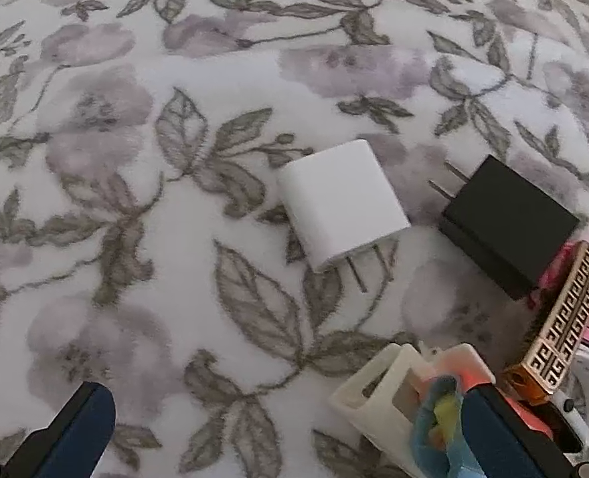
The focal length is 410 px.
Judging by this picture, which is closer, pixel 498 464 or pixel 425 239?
pixel 498 464

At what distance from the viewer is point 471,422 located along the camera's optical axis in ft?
0.318

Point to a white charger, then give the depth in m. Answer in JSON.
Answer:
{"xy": [341, 211], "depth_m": 0.155}

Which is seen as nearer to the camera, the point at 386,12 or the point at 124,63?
the point at 124,63

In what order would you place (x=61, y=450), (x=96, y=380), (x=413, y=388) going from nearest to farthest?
1. (x=61, y=450)
2. (x=413, y=388)
3. (x=96, y=380)

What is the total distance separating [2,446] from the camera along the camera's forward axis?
13.9 cm

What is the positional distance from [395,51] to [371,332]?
142mm

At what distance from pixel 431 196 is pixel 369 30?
4.32 inches

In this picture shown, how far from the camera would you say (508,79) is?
0.655 feet

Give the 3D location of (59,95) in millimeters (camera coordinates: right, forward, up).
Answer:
(-130, 194, 83)

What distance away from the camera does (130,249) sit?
0.561 ft

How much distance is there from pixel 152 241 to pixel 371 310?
0.324ft

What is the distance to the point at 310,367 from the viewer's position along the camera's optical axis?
0.525ft

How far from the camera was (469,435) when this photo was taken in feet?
0.318

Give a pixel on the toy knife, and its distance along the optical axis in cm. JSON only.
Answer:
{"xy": [448, 432], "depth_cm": 11.6}

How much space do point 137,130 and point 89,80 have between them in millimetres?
48

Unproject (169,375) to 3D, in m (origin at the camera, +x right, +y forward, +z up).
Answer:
(-0.051, 0.156, -0.055)

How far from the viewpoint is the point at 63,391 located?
0.150 m

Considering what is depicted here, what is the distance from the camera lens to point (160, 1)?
0.222 metres
